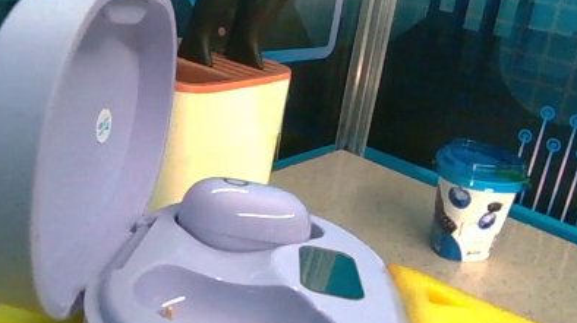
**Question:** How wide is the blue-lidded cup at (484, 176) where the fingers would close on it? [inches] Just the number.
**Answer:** 2.9

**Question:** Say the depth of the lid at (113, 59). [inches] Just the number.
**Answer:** 3.4

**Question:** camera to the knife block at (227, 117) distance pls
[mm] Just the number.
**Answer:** 397

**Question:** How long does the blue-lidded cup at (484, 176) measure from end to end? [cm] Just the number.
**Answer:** 12.2

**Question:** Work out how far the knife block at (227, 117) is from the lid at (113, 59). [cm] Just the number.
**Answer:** 31.2

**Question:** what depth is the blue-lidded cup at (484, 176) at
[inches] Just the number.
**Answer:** 22.4

